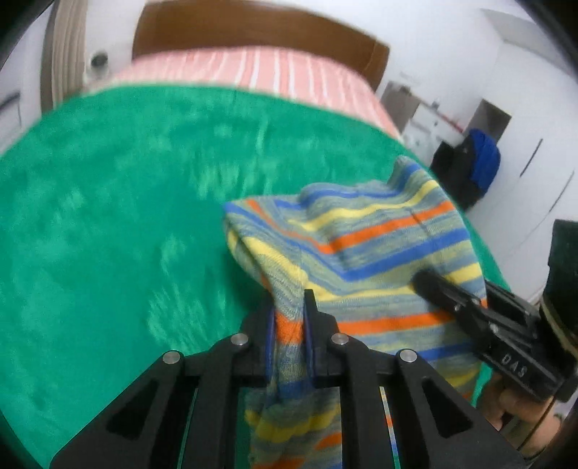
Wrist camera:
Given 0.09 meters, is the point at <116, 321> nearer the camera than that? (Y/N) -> N
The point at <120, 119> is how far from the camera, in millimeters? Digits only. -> 357
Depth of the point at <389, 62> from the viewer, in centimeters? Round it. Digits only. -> 123
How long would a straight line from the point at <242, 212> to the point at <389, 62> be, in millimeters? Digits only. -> 1960
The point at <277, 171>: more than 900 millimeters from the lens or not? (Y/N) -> N
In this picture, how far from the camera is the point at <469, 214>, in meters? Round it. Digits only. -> 1.72
